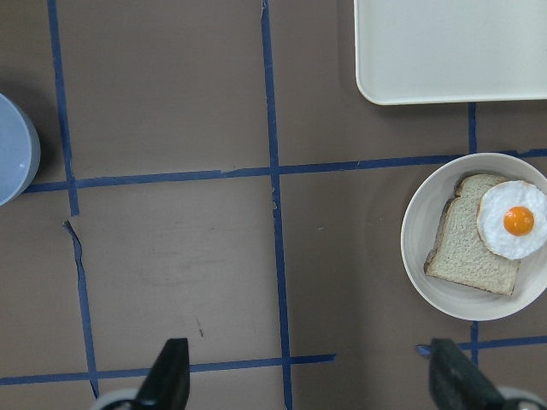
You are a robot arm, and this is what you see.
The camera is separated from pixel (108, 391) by 19.5 inches.
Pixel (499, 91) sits 18.5 inches from the camera.
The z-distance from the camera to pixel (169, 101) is 18.2 inches.
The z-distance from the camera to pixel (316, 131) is 18.6 inches.
